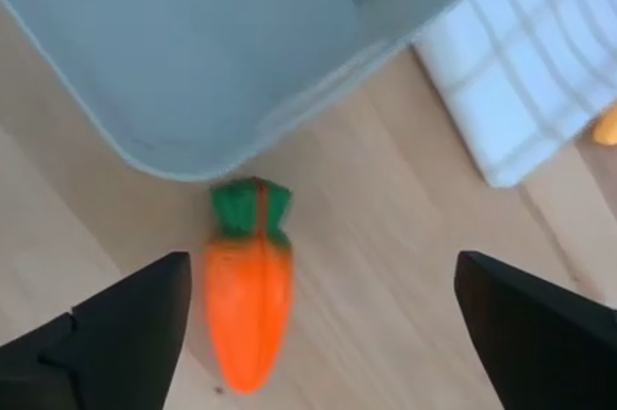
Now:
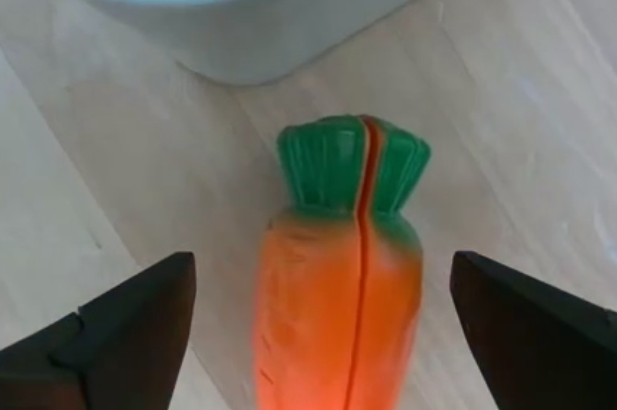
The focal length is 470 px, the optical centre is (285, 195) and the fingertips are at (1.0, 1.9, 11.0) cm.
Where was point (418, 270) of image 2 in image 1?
[291, 257]
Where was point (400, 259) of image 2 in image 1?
[282, 252]
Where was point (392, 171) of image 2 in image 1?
[275, 208]
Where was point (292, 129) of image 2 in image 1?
[217, 188]
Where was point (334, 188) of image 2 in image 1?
[243, 220]
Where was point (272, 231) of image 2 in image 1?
[211, 245]
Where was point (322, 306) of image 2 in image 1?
[243, 281]
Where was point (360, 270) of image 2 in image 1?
[262, 261]
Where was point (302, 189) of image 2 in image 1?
[226, 223]
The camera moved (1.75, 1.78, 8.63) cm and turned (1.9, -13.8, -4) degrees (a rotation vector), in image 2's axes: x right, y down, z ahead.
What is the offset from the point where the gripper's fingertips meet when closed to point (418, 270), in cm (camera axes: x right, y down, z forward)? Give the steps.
Same point in image 1: (291, 257)
Lens distortion: small, but the parallax is too slight for a reliable depth
Estimated depth ≈ 10.0 cm
Right of the camera = (x - centre x) × depth / focal length = (418 - 285) × 10.0 / 470 = 2.8 cm
Down from the camera = (y - centre y) × depth / focal length = (270 - 195) × 10.0 / 470 = 1.6 cm
From the fingertips = (right, down, depth) - fingertips = (2.8, 1.6, 10.0) - (1.0, 1.9, 11.0) = (1.8, -0.3, -1.0) cm
Would the fingertips close on that exact spot? yes
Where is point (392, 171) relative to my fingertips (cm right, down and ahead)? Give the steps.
Same point in image 1: (275, 208)
Lens distortion: small
Without the rotation = (275, 208) rotated by (-1.9, 13.8, 4) degrees = (388, 227)
Parallax in y = 227 - 171 = 56 px
Pixels from centre = 227 - 195 = 32 px
Depth = (focal length × move down - pixels from centre × move ahead) / parallax = (470 × 1.78 - 32 × 8.63) / 56 = (836.6 - 276.16) / 56 = 560.44 / 56 = 10.0 cm
Right of the camera = (x - centre x) × depth / focal length = (392 - 285) × 10.0 / 470 = 2.3 cm
Down from the camera = (y - centre y) × depth / focal length = (171 - 195) × 10.0 / 470 = -0.5 cm
From the fingertips = (right, down, depth) - fingertips = (2.3, -0.5, 10.0) - (1.0, 1.9, 11.0) = (1.3, -2.4, -1.0) cm
Would the fingertips close on that exact spot? no
